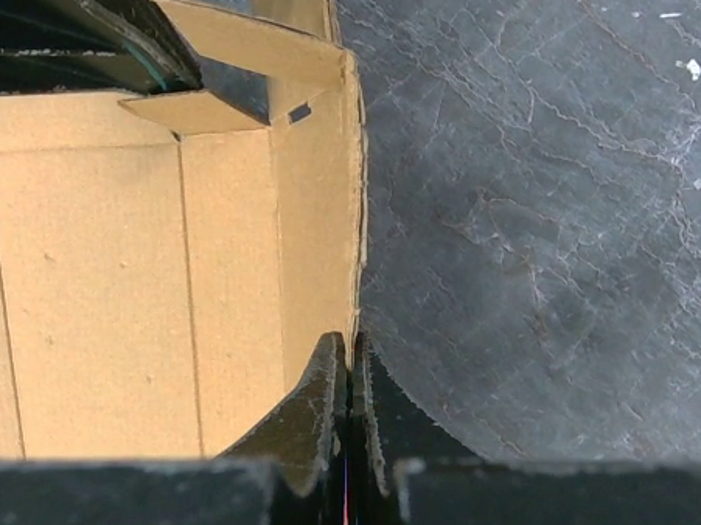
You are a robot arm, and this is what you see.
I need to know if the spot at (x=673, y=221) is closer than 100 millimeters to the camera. No.
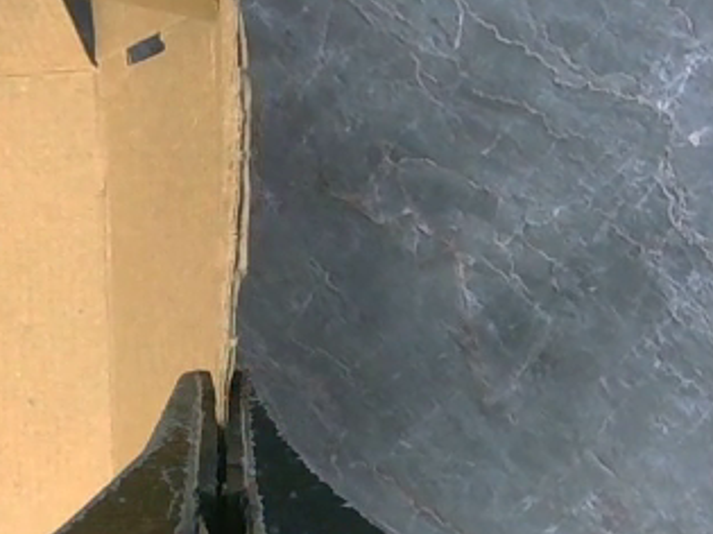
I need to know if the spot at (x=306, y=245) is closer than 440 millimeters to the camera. Yes.
